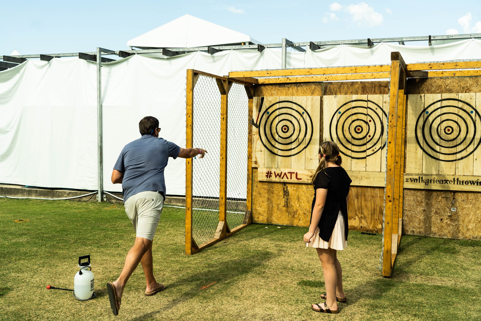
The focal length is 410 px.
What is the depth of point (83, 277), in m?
3.50
